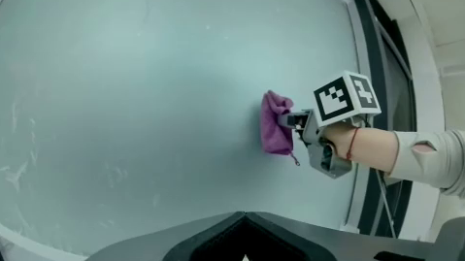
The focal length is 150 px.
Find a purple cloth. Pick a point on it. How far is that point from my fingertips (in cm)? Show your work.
Where the fingertips would meet: at (250, 208), depth ≈ 11.0 cm
Purple cloth: at (278, 141), depth ≈ 31.9 cm
Forward = object depth − fingertip depth = 31.9 − 11.0 = 20.9 cm
Right of the fingertips ≈ 7.6 cm
Down from the fingertips ≈ -5.3 cm
Total distance = √(forward² + right² + down²) = √(20.9² + 7.6² + (-5.3)²) = 22.9 cm
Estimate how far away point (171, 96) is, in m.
0.27
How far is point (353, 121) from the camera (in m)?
0.20
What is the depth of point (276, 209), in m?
0.36
